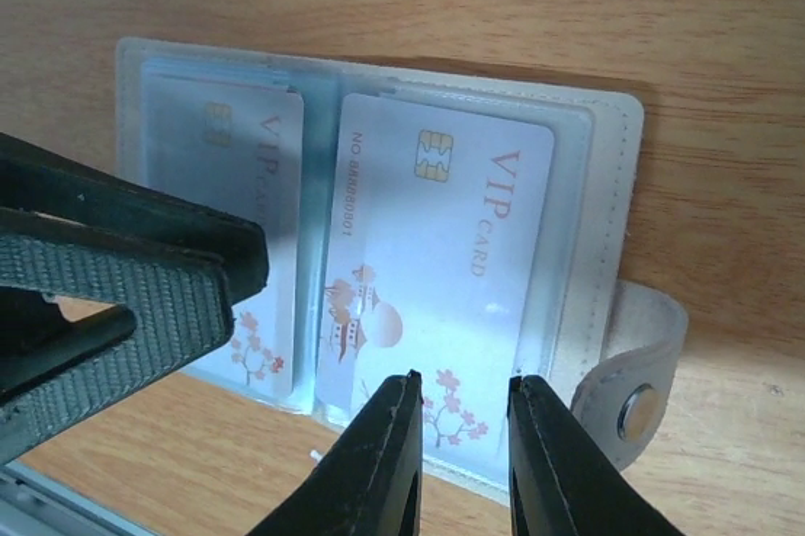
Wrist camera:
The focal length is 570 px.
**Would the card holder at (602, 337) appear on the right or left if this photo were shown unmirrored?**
right

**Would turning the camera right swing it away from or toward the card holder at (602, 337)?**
toward

